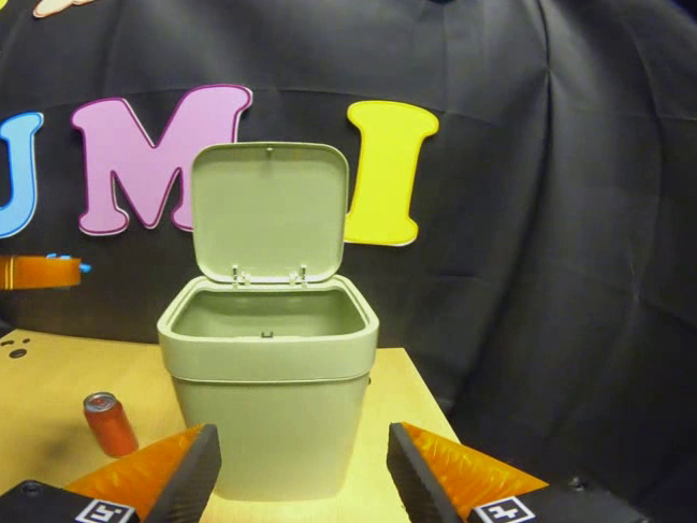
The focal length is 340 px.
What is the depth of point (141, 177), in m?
0.555
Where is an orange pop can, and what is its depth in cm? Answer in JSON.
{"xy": [103, 409], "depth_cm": 39.0}
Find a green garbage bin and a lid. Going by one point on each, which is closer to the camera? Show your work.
Green garbage bin: at (271, 323), depth ≈ 49.9 cm
Lid: at (271, 186), depth ≈ 40.0 cm
Depths: 40.0 < 49.9
Closer to the camera: lid
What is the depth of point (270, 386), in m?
0.290
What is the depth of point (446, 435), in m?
0.489
